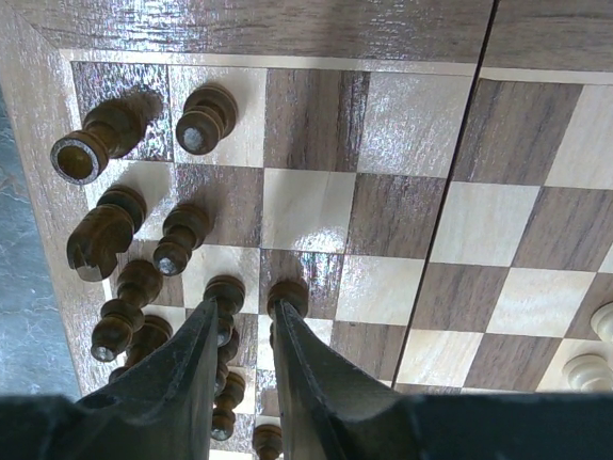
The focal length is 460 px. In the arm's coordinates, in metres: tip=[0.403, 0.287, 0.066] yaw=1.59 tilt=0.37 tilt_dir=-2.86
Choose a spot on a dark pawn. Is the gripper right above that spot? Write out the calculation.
Dark pawn: at (118, 324)
Spot straight below the gripper: (251, 270)
Error right in the image ≈ -0.040 m
Error up in the image ≈ -0.003 m
Image right, in the arm's axes = (cos(yaw), sin(yaw)) = (cos(1.59), sin(1.59)) = (-0.019, 1.000)
Image up, in the arm's axes = (-sin(yaw), cos(yaw)) = (-1.000, -0.019)
Move = error right · image right + error up · image up = -0.040 · (-0.019, 1.000) + (-0.003) · (-1.000, -0.019) = (0.004, -0.040) m
Goal = tip + move = (0.403, 0.287) + (0.004, -0.040) = (0.407, 0.247) m
Distance to move = √(0.004² + (-0.040)²) = 0.040 m
Lined up (within 0.02 m)? 0.040 ≥ 0.02, so no
